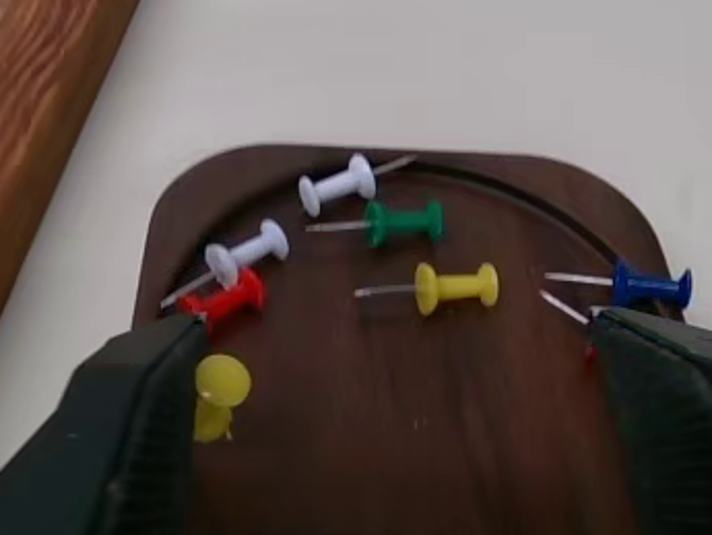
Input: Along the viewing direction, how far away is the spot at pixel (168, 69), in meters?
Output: 0.174 m.
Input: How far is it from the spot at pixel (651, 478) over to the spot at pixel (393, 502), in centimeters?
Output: 3.8 cm.
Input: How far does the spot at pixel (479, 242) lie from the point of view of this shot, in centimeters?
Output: 14.6 cm.
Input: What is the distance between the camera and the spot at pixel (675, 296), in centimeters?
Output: 14.3 cm.
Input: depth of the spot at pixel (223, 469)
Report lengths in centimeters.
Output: 11.5 cm.
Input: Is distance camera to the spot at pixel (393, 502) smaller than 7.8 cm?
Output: No.
